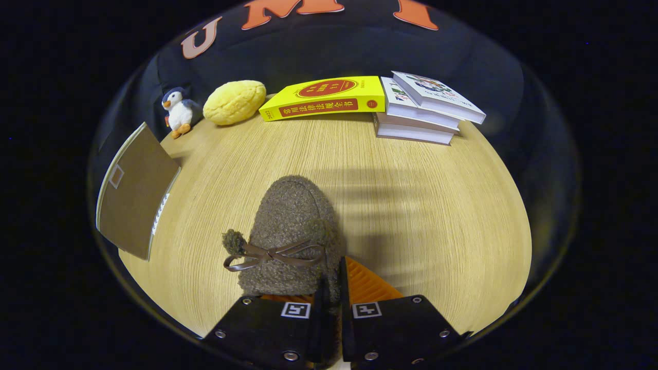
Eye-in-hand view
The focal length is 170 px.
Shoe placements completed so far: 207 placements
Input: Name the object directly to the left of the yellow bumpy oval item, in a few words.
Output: a penguin plush toy
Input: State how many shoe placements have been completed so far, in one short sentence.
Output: 207 placements have been completed so far.
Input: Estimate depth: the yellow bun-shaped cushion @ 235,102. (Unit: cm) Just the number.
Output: 27.6
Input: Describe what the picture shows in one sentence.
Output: A fisheye view shows a black gripper at a fuzzy brown shoe with a bow on a wooden table, with books, a penguin plush, a yellow bumpy oval item and a brown notebook-like object around it.
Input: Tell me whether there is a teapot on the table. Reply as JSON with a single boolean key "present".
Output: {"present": false}
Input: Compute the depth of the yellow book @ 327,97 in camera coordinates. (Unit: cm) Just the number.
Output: 25.7
